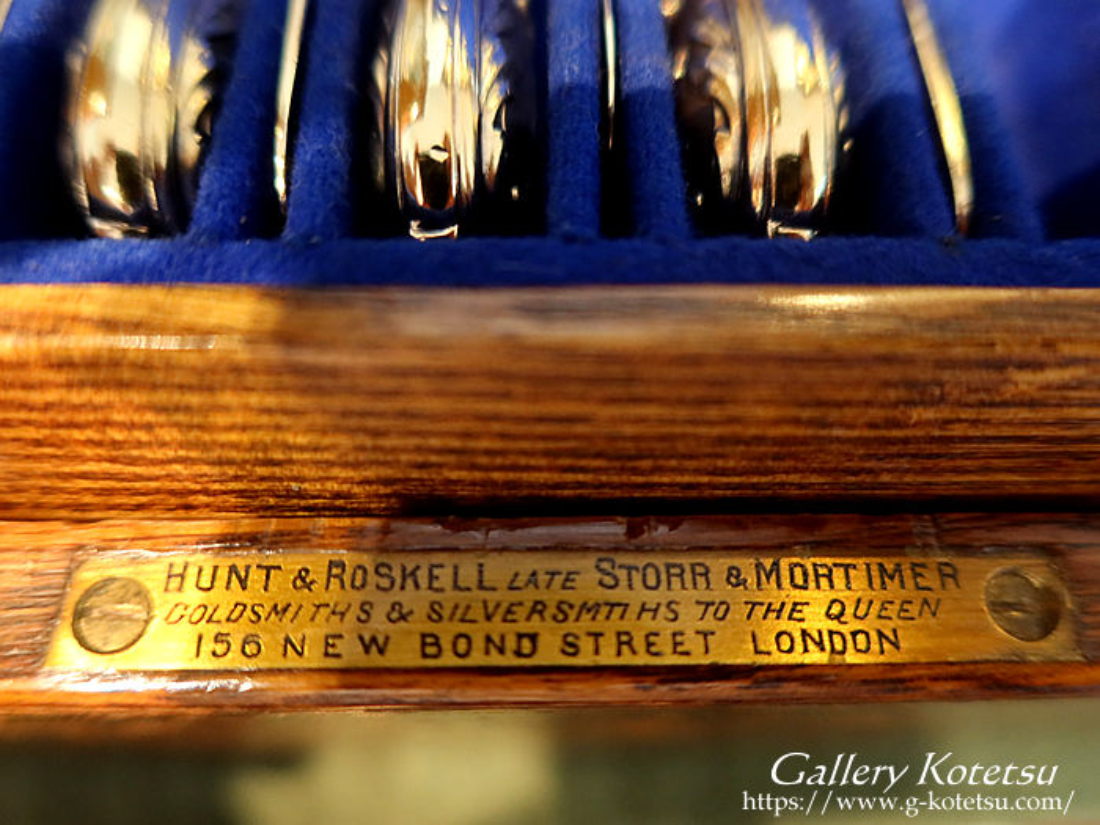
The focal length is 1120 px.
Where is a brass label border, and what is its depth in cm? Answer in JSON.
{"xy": [557, 612], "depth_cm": 7.2}
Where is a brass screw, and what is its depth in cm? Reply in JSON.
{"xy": [112, 615], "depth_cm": 7.2}
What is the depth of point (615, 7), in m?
0.10
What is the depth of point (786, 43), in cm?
9.0
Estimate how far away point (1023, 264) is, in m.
0.08
